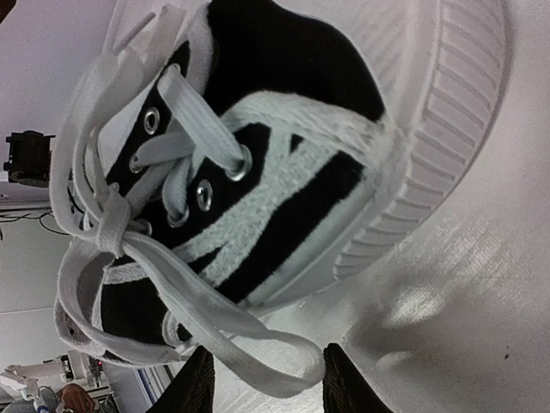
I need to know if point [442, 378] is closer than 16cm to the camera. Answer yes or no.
Yes.
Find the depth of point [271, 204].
The image puts point [271, 204] at a depth of 6.2cm.
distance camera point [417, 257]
Point [417, 257] appears at a camera distance of 7.8cm.
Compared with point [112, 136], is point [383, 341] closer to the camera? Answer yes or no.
Yes.
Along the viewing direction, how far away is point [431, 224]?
In camera coordinates, point [431, 224] has a depth of 7.4cm.
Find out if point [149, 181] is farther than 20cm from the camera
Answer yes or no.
No.
